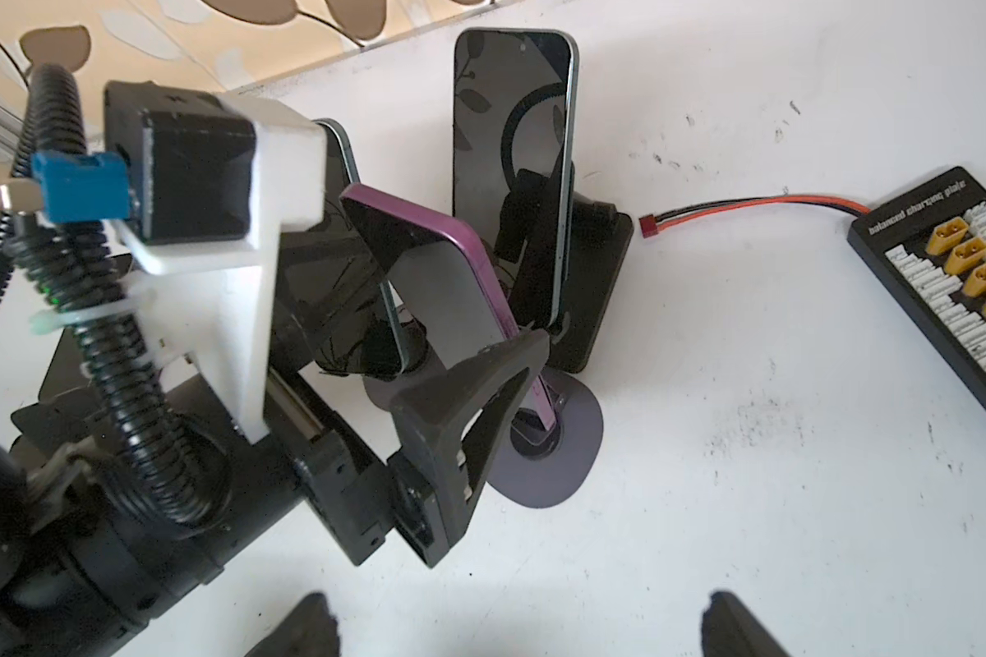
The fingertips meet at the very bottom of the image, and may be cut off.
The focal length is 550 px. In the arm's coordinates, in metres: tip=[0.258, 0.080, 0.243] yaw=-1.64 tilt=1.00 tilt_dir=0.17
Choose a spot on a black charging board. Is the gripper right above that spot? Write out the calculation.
Black charging board: pixel (979, 351)
Where the gripper would land: (666, 631)
Gap right in the image ≈ 0.170 m
Gap up in the image ≈ 0.118 m
Image right, in the arm's axes = (cos(yaw), sin(yaw)) = (cos(-1.64), sin(-1.64)) = (-0.069, -0.998)
Image up, in the arm's axes = (-sin(yaw), cos(yaw)) = (0.998, -0.069)
Move = gap right × image right + gap up × image up = 0.170 × (-0.069, -0.998) + 0.118 × (0.998, -0.069) = (0.106, -0.178) m
New position = tip + move = (0.258, 0.080) + (0.106, -0.178) = (0.364, -0.098) m
Length of the move = √(0.106² + (-0.178)²) = 0.207 m
Lined up (within 0.02 m)? 0.207 ≥ 0.02, so no
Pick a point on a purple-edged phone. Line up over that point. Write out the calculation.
Purple-edged phone: pixel (426, 248)
Where the gripper would land: (666, 631)
Gap right in the image ≈ -0.051 m
Gap up in the image ≈ 0.114 m
Image right, in the arm's axes = (cos(yaw), sin(yaw)) = (cos(-1.64), sin(-1.64)) = (-0.069, -0.998)
Image up, in the arm's axes = (-sin(yaw), cos(yaw)) = (0.998, -0.069)
Move = gap right × image right + gap up × image up = -0.051 × (-0.069, -0.998) + 0.114 × (0.998, -0.069) = (0.117, 0.043) m
New position = tip + move = (0.258, 0.080) + (0.117, 0.043) = (0.375, 0.123) m
Length of the move = √(0.117² + 0.043²) = 0.125 m
Lined up to begin with (within 0.02 m)? 0.125 ≥ 0.02, so no
